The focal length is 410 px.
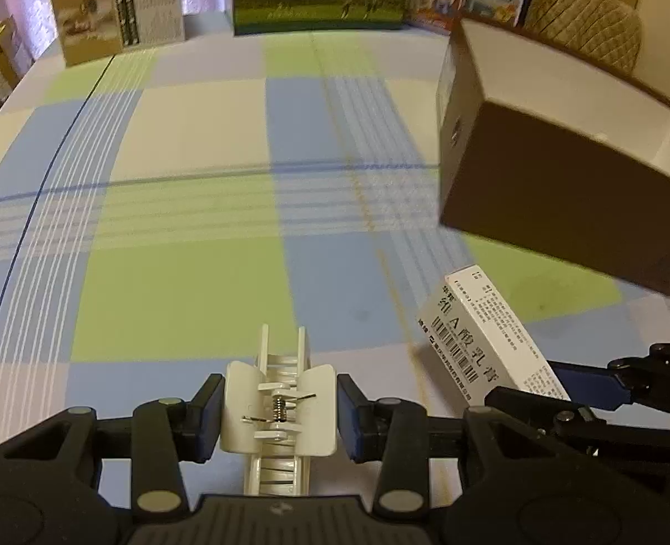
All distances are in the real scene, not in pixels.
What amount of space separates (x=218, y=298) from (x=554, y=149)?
25.3 cm

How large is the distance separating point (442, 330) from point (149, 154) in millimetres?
303

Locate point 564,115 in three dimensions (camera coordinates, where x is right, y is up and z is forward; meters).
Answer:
(0.303, 0.201, 0.452)

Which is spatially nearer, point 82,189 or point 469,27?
point 82,189

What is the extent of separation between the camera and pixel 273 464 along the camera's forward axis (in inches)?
5.34

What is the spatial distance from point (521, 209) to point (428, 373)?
0.149 meters

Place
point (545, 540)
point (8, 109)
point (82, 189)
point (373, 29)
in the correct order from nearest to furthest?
point (545, 540), point (82, 189), point (8, 109), point (373, 29)

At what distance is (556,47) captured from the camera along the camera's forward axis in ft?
1.271

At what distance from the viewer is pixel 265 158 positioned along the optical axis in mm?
358

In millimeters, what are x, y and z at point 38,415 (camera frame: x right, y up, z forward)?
(-179, -88, 194)

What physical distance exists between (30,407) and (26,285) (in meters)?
0.101

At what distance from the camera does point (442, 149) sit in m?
0.378

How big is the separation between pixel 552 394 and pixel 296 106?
36.8 centimetres

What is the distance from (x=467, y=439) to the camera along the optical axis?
0.292 feet

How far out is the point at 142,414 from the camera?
0.290 ft

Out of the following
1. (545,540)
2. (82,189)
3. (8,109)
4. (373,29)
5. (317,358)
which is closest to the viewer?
(545,540)

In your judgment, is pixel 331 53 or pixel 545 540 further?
pixel 331 53

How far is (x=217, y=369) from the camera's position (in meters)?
0.235

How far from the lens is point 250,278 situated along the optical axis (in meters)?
0.279

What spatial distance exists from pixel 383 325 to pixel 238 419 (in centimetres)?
15.1

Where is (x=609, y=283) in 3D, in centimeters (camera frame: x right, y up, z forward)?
(25.5, -0.8, 32.1)

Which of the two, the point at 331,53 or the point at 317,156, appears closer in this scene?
the point at 317,156

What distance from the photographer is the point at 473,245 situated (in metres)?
0.325
